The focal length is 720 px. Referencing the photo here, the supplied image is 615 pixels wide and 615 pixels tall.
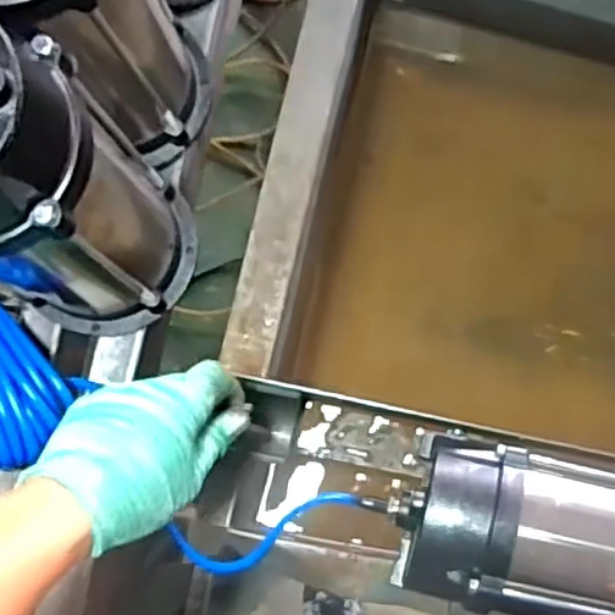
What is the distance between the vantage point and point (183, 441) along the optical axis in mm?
453

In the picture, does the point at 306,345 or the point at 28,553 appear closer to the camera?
the point at 28,553

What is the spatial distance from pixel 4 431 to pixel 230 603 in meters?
0.812

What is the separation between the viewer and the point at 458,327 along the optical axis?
814mm

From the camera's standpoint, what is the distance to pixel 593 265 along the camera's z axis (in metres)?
0.814

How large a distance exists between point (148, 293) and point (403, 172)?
1.163ft

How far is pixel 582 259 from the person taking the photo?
81.8cm

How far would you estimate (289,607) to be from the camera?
1.252m

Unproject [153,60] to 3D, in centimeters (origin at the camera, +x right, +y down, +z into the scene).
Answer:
(-10.8, -18.0, 61.2)

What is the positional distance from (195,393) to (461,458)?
0.179 meters

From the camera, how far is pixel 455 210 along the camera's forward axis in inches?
32.80

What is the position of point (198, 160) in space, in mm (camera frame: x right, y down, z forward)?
(-87, -121, 684)

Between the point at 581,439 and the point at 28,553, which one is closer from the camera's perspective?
the point at 28,553

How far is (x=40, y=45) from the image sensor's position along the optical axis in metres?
0.447

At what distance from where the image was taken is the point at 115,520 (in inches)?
16.79

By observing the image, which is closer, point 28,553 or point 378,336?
point 28,553

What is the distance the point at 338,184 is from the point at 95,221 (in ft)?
0.914

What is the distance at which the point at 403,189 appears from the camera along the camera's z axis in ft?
2.715

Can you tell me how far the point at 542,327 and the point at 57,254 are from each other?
1.632ft

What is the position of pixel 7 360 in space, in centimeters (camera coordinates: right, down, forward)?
(-21.5, 4.5, 58.8)

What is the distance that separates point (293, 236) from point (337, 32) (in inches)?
7.34
